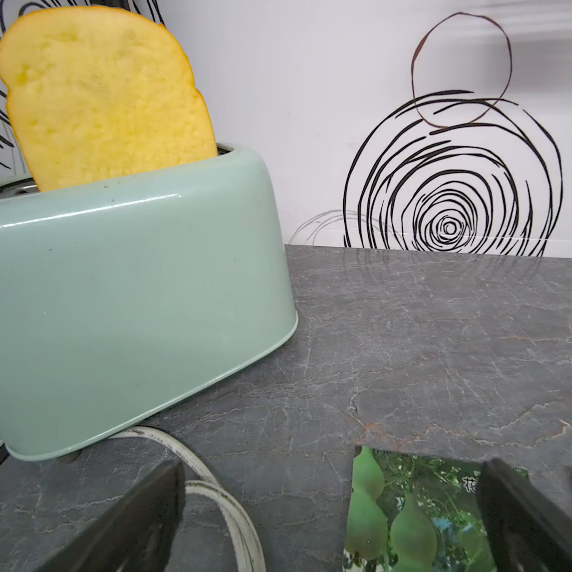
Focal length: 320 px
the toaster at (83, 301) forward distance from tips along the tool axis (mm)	102
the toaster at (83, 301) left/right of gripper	left
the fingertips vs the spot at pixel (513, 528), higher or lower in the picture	higher
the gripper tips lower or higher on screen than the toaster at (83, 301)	lower
